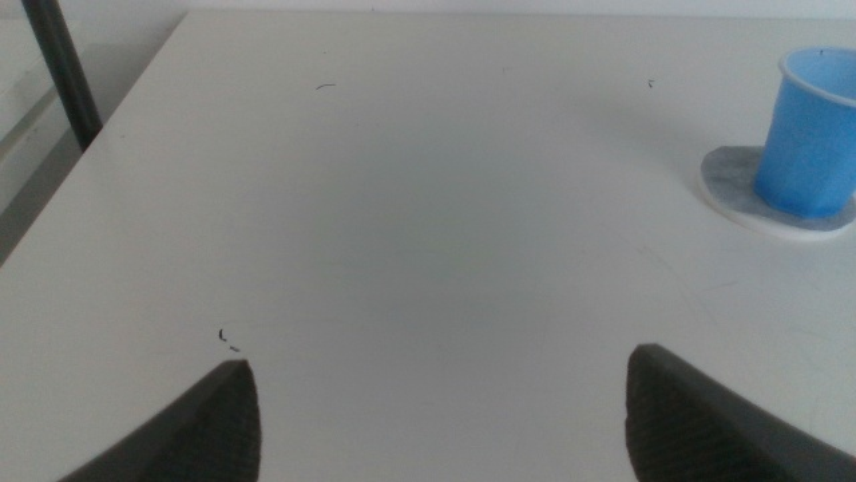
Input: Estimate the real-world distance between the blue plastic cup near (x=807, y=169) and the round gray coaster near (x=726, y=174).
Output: 50 mm.
